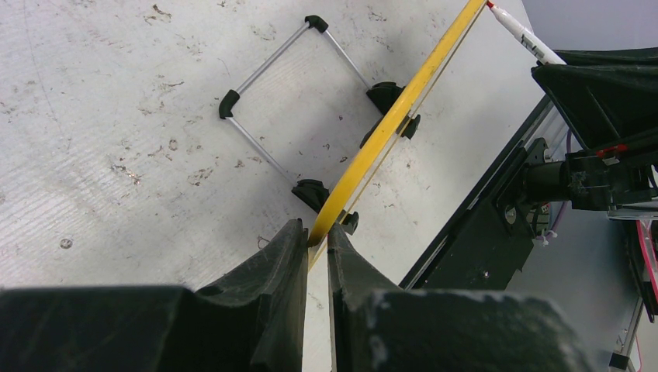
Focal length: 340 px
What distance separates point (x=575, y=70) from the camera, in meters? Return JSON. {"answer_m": 0.249}
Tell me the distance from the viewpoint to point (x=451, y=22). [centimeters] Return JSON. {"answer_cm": 47.8}
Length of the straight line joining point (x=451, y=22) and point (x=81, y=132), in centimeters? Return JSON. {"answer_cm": 47.2}
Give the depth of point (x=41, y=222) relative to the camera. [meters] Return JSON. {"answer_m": 0.220}
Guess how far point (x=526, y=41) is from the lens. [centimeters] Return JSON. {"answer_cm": 26.1}
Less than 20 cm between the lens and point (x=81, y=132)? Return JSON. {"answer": false}
